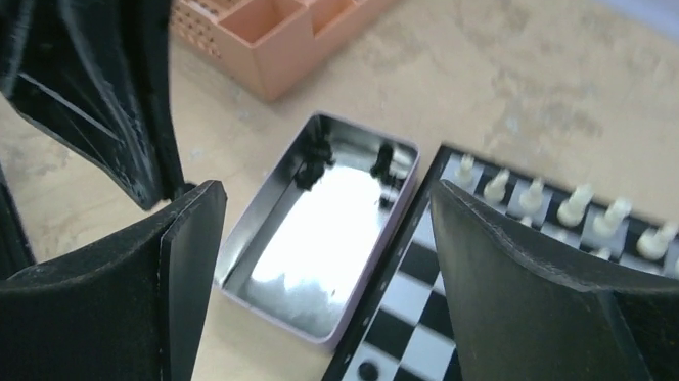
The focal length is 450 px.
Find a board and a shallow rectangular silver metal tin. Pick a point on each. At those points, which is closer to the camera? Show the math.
Board: pixel (397, 347), depth ≈ 33.7 cm
Shallow rectangular silver metal tin: pixel (306, 242), depth ≈ 40.8 cm
Comparison: 33.7 < 40.8
Answer: board
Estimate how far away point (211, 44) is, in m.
0.515
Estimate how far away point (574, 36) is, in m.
0.536
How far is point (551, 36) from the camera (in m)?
0.540
